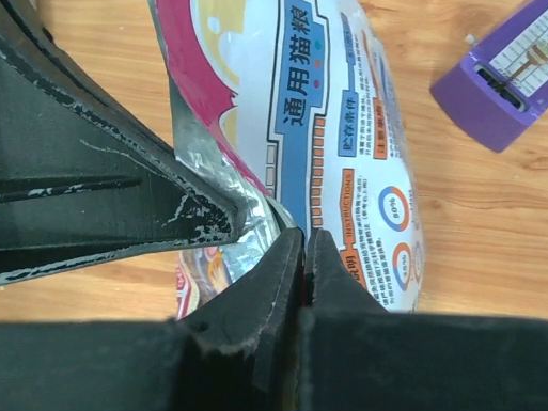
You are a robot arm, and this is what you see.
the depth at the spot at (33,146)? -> ~5.1 inches
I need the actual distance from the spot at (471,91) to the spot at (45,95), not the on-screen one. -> ~13.7 inches
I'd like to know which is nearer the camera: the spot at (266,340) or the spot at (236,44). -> the spot at (266,340)
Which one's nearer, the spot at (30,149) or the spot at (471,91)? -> the spot at (30,149)
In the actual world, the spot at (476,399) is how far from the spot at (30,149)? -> ~5.2 inches
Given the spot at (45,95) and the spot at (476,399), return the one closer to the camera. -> the spot at (476,399)
